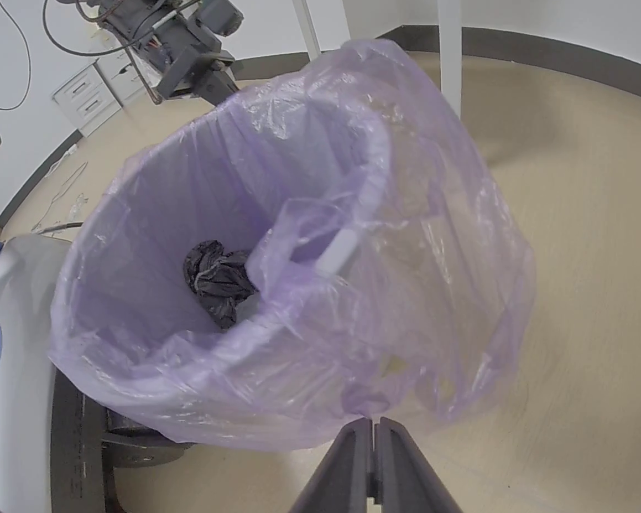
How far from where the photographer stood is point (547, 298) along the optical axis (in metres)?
0.271

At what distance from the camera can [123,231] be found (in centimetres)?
20.3

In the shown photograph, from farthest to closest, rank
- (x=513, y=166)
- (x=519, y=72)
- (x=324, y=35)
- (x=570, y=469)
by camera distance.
(x=324, y=35)
(x=519, y=72)
(x=513, y=166)
(x=570, y=469)

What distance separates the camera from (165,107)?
1303 millimetres

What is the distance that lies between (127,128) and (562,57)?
1892 millimetres

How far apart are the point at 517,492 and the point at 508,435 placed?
0.190 ft

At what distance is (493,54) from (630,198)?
64.3cm

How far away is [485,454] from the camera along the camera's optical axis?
20.7 cm

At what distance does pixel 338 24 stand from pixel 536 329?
859 millimetres

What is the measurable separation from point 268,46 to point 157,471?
45.98 inches

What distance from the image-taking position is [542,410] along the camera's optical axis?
0.208m

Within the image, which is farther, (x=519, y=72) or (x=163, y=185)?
(x=519, y=72)

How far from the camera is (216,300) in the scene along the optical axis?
0.267m

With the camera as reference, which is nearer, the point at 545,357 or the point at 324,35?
the point at 545,357

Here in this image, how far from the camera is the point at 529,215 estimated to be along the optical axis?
34.3cm

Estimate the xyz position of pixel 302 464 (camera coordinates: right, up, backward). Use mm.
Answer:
(-26, -216, -260)

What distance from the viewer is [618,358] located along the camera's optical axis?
7.82 inches

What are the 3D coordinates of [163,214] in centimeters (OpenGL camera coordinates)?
(-13.6, 3.7, -23.6)

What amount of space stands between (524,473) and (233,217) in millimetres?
367

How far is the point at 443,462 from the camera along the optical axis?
0.218m

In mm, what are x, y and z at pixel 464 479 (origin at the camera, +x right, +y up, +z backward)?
(129, -211, -201)

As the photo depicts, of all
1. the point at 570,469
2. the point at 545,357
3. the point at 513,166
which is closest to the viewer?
the point at 570,469

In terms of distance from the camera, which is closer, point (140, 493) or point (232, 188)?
point (232, 188)
